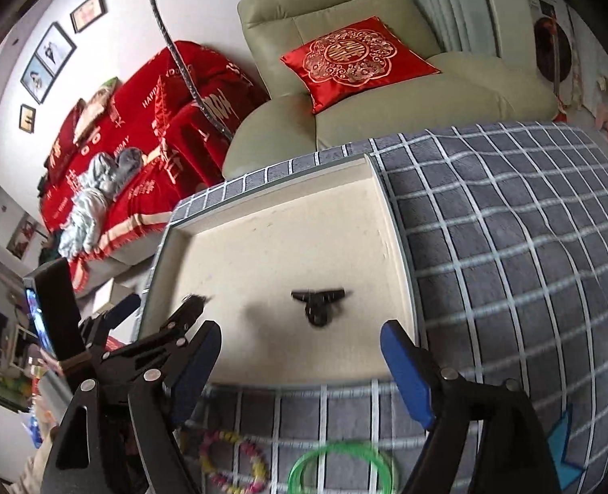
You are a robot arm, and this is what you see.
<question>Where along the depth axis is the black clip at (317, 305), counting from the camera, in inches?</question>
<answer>7.5</answer>
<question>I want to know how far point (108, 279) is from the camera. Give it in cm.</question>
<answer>129.1</answer>
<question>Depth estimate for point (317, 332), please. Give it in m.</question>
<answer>0.193</answer>
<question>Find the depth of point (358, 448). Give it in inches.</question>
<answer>5.0</answer>
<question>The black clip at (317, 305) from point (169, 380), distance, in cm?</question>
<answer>13.6</answer>
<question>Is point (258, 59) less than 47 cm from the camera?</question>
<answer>no</answer>
